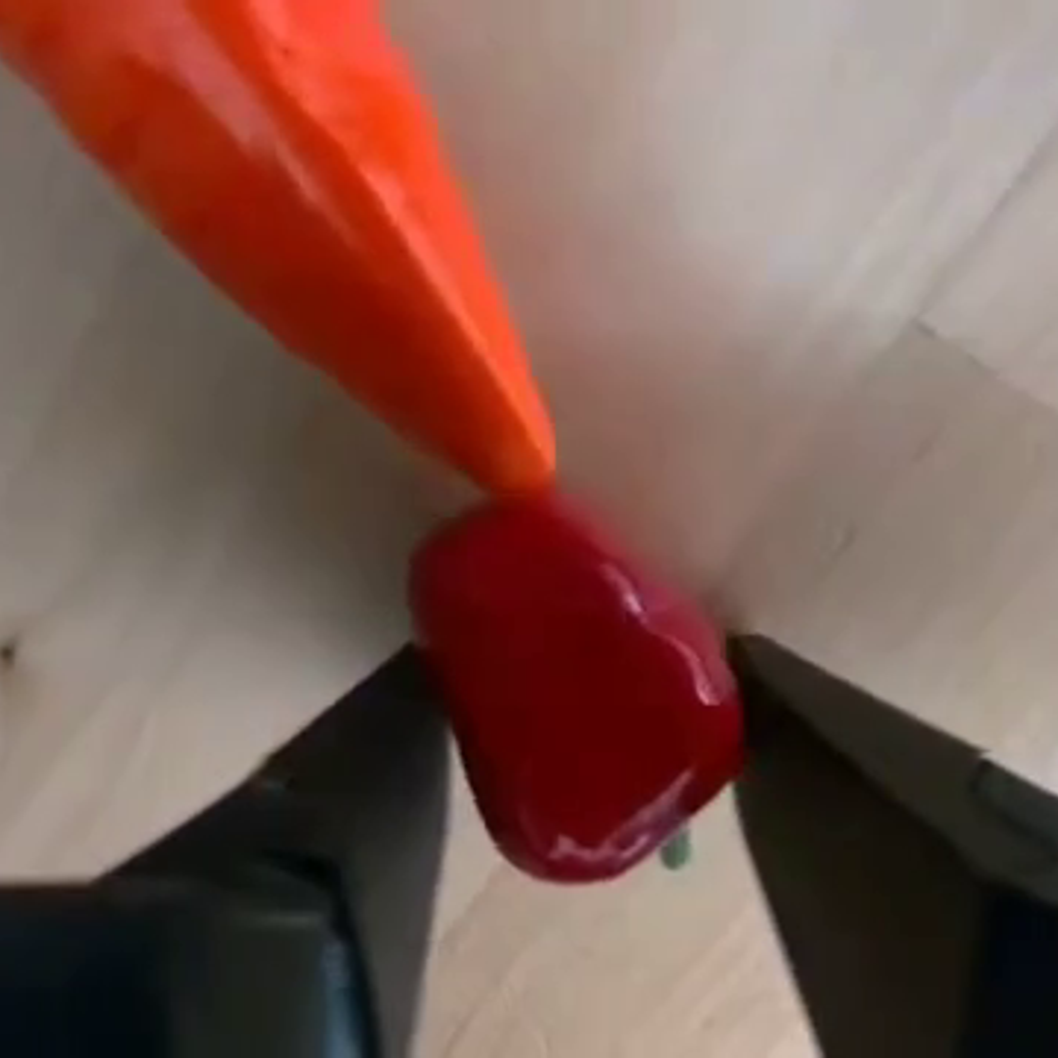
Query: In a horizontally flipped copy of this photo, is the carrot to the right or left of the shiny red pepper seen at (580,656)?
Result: Right
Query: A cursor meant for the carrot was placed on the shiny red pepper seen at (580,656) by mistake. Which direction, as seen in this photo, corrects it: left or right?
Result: Left
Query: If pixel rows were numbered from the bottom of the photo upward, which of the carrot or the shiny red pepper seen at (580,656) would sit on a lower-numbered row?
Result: The shiny red pepper
